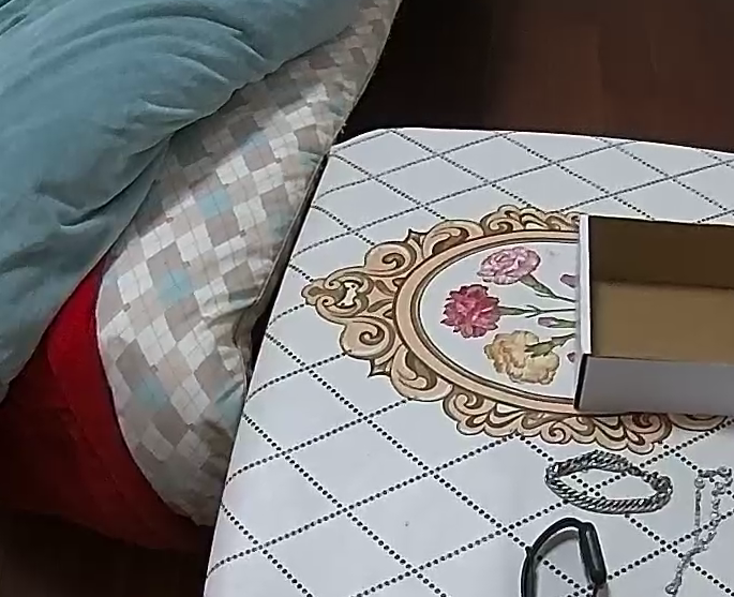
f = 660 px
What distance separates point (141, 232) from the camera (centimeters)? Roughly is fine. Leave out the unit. 56
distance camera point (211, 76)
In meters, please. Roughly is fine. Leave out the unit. 0.57
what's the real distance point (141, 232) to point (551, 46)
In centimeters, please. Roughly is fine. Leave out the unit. 122
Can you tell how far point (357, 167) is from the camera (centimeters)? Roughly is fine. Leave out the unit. 62
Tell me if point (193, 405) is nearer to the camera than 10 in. No.
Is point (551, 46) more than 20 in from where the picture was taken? Yes.
